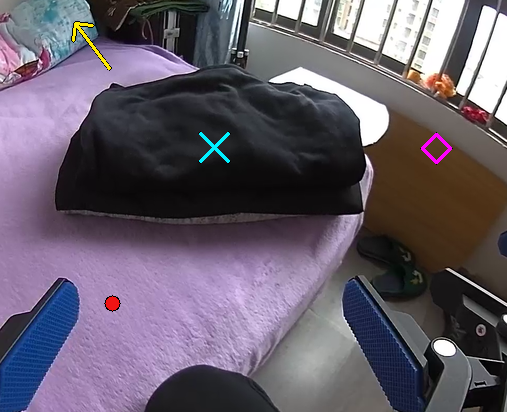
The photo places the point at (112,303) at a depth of 17.0 in.
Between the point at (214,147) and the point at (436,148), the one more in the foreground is the point at (214,147).
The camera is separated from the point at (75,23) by 36.3 in.
